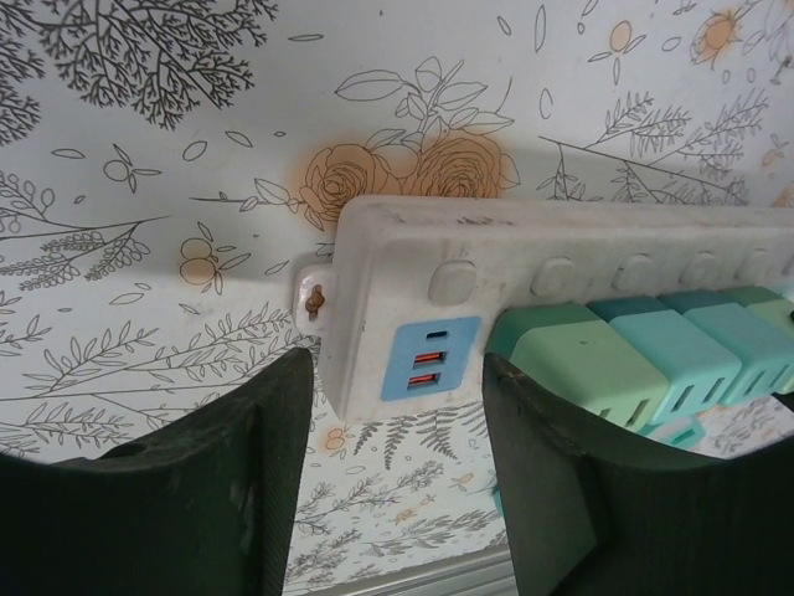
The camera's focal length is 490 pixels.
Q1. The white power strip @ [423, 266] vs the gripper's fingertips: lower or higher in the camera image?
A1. higher

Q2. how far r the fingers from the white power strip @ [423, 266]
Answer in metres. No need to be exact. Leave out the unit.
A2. 0.03

